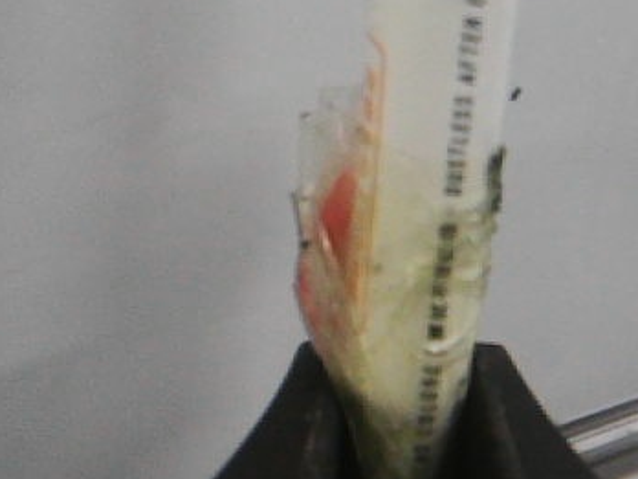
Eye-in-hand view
depth from camera for point (28, 380)
Reply in plain English.
It's about 6.3 inches away.
Estimate depth: point (448, 327). Reply in plain English.
I'd estimate 3.9 inches.
Please tell me whether point (378, 303) or point (28, 144) is farther from the camera. Reply in plain English.
Point (28, 144) is further.
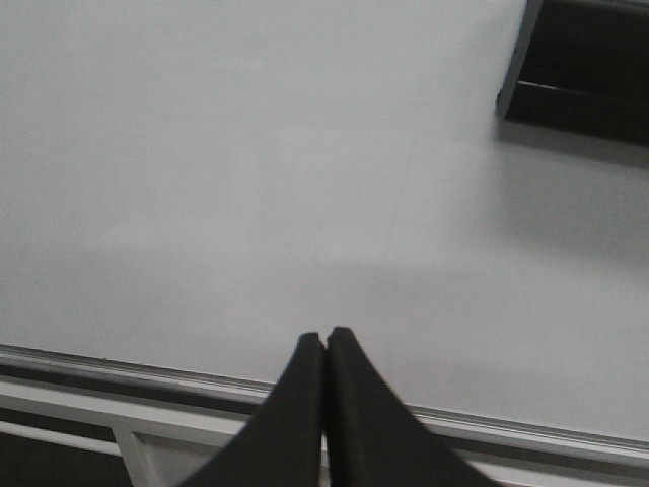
depth from camera for point (75, 132)
Reply in plain English.
It's about 11.7 inches away.
Estimate depth: point (207, 105). Reply in plain English.
I'd estimate 10.6 inches.
Please tell me whether point (491, 368) or point (33, 413) is farther from the camera. Reply in plain English.
Point (33, 413) is further.
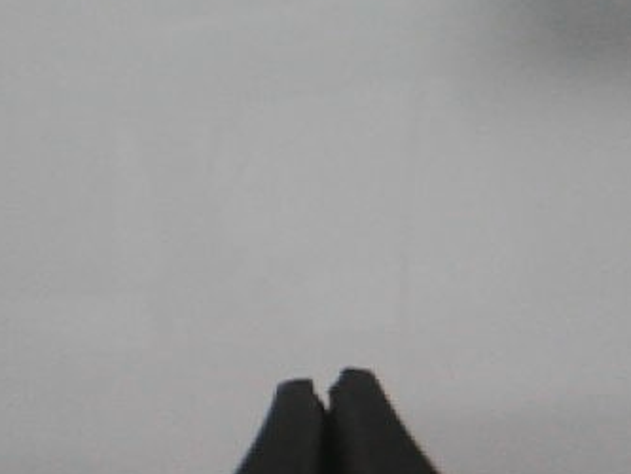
depth from camera for point (300, 137)
Reply in plain English.
It's about 10.2 inches away.
Estimate depth: point (576, 393). Reply in plain English.
I'd estimate 10.8 inches.
